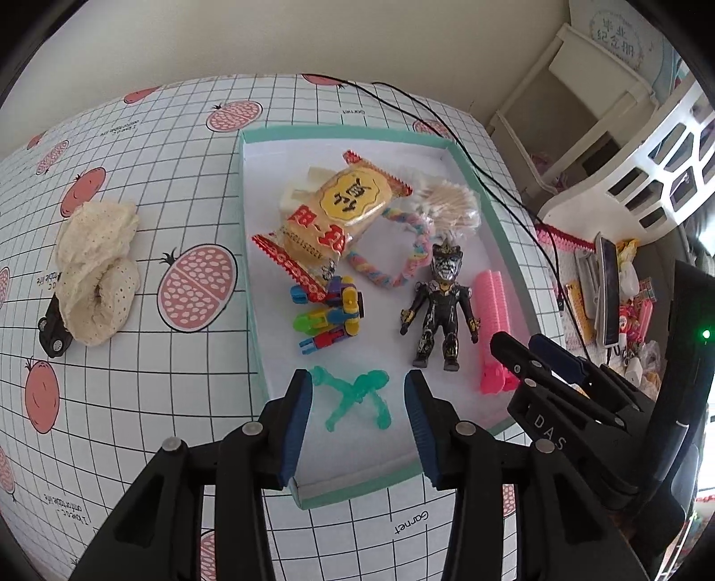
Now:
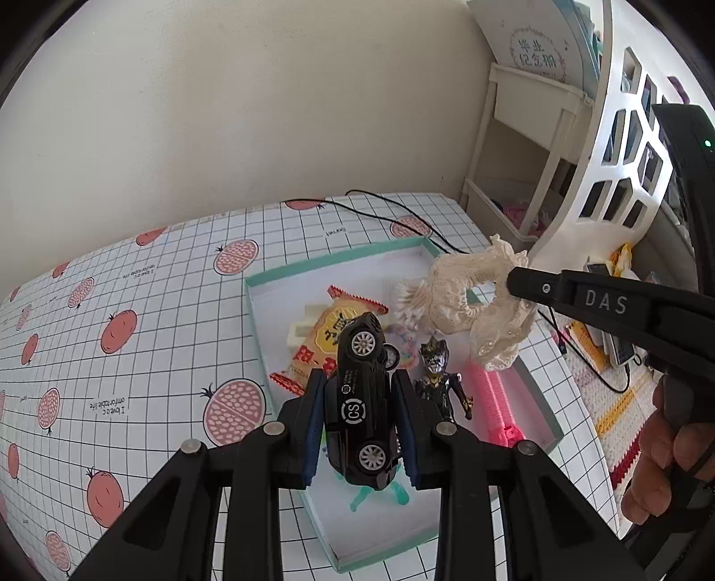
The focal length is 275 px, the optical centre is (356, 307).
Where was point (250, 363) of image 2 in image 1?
[227, 227]
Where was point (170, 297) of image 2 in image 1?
[148, 152]
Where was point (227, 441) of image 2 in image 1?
[182, 321]
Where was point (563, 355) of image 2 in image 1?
[560, 312]
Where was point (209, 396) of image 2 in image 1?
[170, 262]
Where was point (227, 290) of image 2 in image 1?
[216, 146]
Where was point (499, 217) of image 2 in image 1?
[524, 157]
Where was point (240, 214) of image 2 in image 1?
[249, 77]
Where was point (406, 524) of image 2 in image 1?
[381, 453]
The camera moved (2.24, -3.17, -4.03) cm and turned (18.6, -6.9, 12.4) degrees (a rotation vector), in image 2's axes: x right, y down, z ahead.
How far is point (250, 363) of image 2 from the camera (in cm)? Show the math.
Match in image 1: (227, 227)
Lens distortion: too large to triangulate
Depth by eye ≈ 25.4 cm
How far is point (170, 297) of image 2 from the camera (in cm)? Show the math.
Match in image 1: (148, 152)
Lens distortion: too large to triangulate
Depth by eye ≈ 29.9 cm
